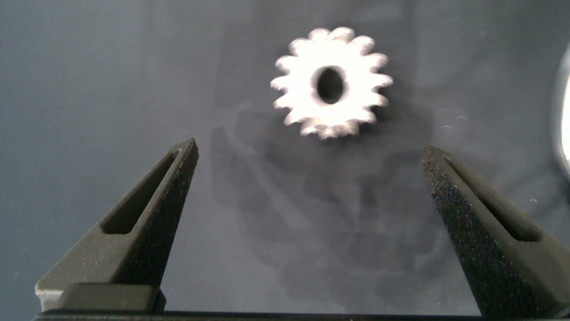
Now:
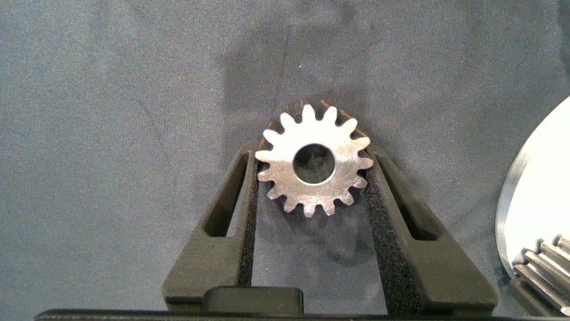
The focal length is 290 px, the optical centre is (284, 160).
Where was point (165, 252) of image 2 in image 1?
[222, 194]
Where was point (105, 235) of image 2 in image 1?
hidden
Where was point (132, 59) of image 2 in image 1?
[177, 21]
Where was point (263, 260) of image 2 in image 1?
[309, 194]
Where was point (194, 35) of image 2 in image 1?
out of view
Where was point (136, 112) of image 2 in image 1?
[185, 68]
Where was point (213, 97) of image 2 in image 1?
[246, 43]
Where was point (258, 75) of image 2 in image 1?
[283, 14]
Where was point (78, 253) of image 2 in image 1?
hidden
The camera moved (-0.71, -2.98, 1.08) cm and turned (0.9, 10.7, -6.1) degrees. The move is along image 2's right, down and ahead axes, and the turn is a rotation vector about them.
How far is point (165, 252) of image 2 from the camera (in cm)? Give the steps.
Match in image 1: (222, 194)
Lens distortion: small
Without the rotation = (222, 194) rotated by (-0.9, -10.7, 6.1) degrees = (158, 191)
Disparity in y = 191 - 252 = -61 px
Pixels from centre = 191 - 160 = 31 px
Depth = (focal length × move down - pixels from centre × move ahead) / disparity = (290 × (-2.98) - 31 × 1.08) / (-61) = (-864.2 - 33.48) / (-61) = -897.68 / (-61) = 14.7 cm
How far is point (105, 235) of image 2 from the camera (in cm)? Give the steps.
Match in image 1: hidden, so can't triangulate
Estimated depth ≈ 14.0 cm
